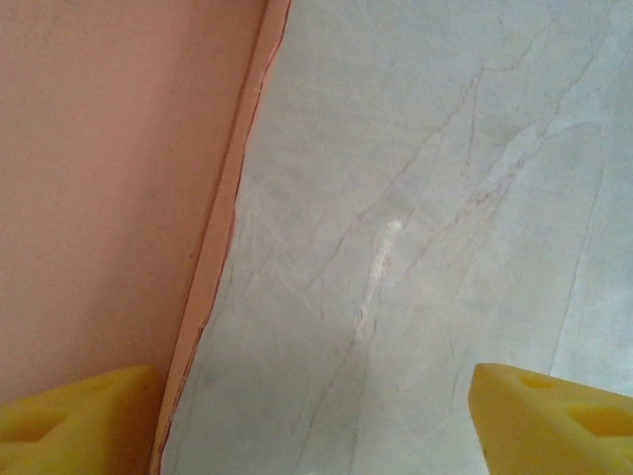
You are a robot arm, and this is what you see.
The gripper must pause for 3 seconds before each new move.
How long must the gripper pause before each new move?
3 seconds
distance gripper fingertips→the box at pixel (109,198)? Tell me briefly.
Estimated at 0.069 meters.
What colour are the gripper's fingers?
The gripper's fingers are yellow.
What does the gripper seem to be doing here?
Moving near a cardboard edge, holding nothing visible
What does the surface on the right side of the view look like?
It is a pale grey, marble-like surface with darker veins.
